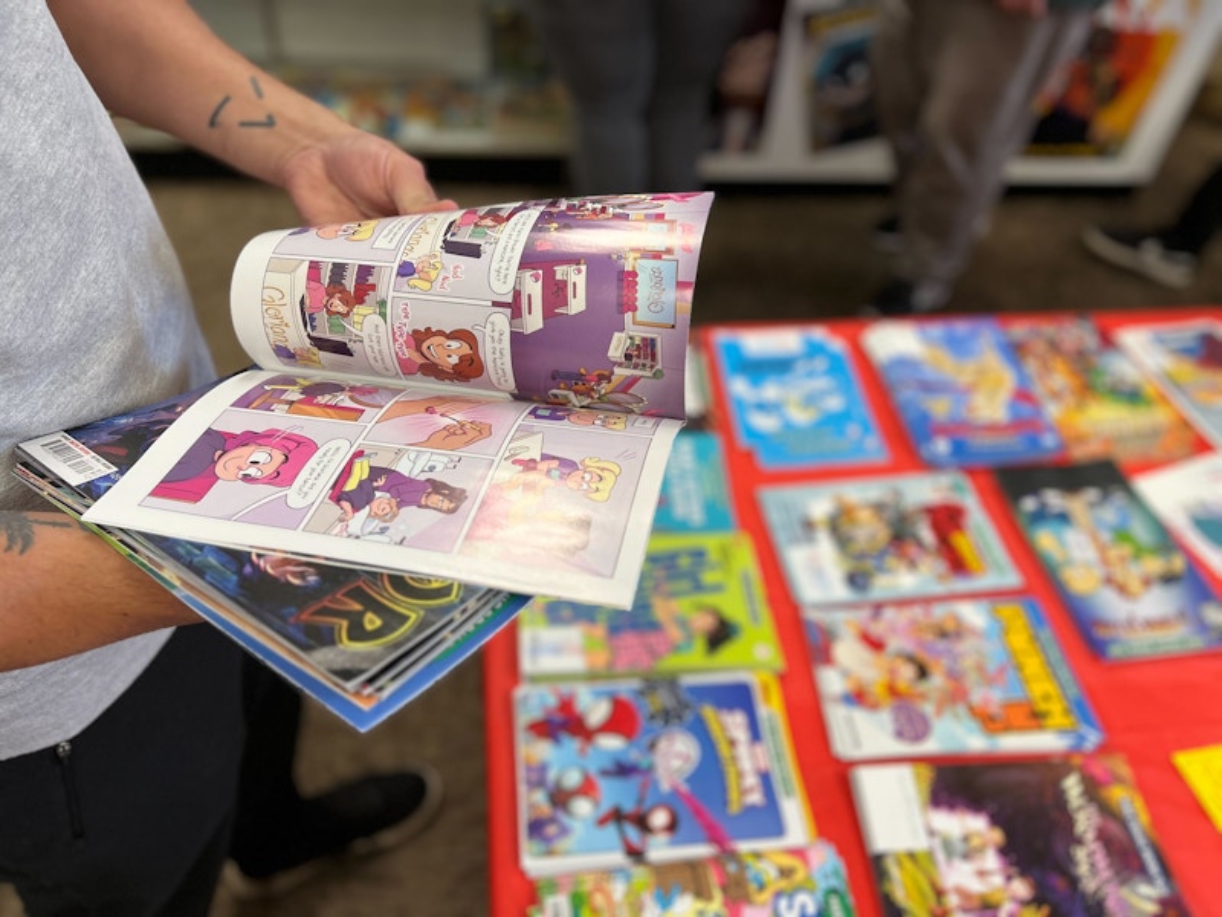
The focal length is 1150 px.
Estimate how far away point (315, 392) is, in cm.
66.7
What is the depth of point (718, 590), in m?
0.93
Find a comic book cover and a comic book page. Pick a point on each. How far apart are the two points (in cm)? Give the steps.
Comic book cover: at (286, 592), depth ≈ 56.5 cm
Comic book page: at (407, 482), depth ≈ 61.1 cm
Offset across the image ≈ 7.3 cm
Depth offset = 61.1 - 56.5 = 4.6 cm
Distance = √(offset across the image² + depth offset²) = √(7.3² + 4.6²) = 8.6 cm
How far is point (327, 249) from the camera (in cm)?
66.3
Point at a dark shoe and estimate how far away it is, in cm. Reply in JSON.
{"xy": [339, 830], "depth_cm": 112.3}
